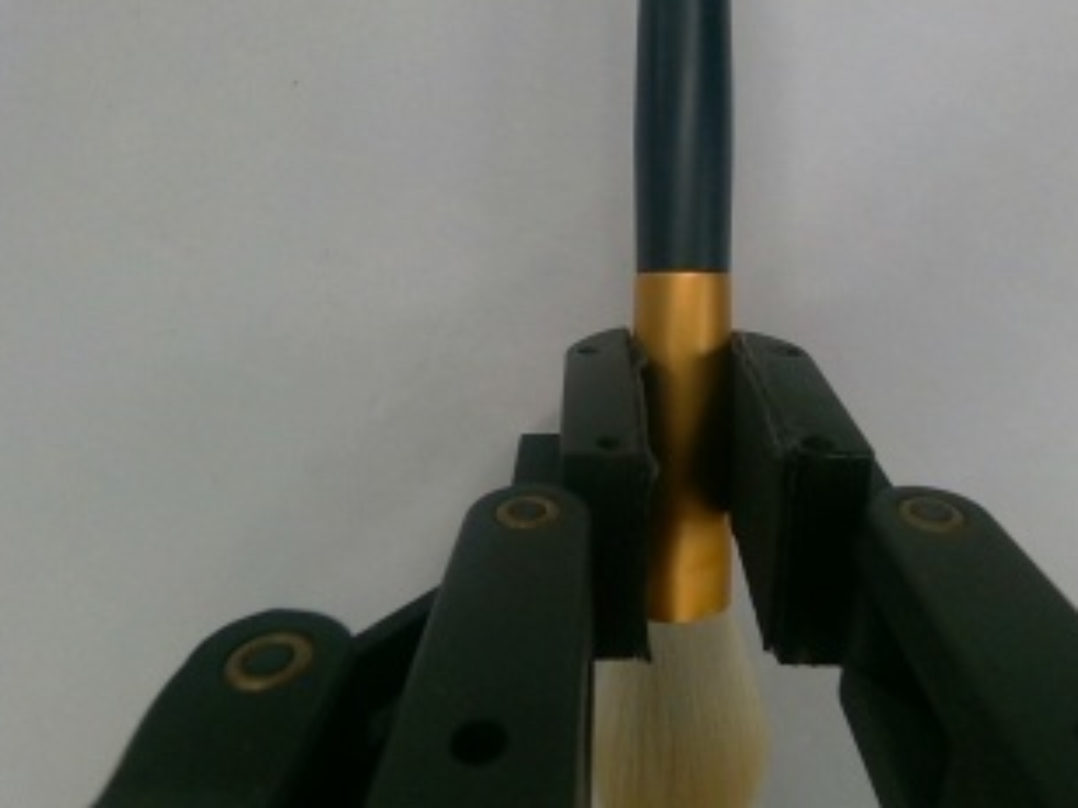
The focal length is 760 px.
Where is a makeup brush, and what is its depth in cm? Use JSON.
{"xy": [680, 729], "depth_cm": 9.2}
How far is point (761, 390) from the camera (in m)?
0.09
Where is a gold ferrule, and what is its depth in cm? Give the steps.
Position in the image: (680, 295)
Edges: (682, 274), (682, 620)
Apparent span = 620 - 274 = 346 px
Real span ≈ 4.2 cm
Distance from the camera = focal length × real span / apparent span = 760 × 4.2 / 346 = 9.2 cm
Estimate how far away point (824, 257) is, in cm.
13.2
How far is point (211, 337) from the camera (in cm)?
12.7
